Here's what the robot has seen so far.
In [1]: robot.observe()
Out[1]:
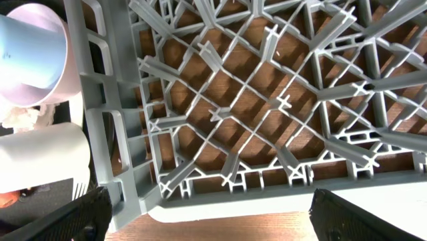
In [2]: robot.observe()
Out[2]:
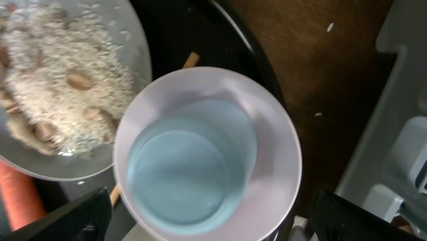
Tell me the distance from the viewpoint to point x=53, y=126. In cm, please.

19.5 cm

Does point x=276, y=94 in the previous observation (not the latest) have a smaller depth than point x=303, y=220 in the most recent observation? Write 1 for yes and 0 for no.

0

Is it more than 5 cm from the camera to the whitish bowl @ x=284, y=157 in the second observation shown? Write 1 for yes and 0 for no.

1

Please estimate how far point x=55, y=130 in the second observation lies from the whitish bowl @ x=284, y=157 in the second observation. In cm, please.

19.9 cm

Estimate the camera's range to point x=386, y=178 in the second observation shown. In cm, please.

11.8 cm

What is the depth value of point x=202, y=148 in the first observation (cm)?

27.1 cm

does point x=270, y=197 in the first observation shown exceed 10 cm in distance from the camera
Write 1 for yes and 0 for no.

1

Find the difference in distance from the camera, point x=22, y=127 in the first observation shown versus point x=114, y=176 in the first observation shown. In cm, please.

11.5 cm

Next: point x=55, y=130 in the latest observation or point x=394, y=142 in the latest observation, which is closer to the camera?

Point x=394, y=142 in the latest observation

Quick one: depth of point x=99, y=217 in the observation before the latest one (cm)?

8.5 cm

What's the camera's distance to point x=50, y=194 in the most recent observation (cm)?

22.3 cm

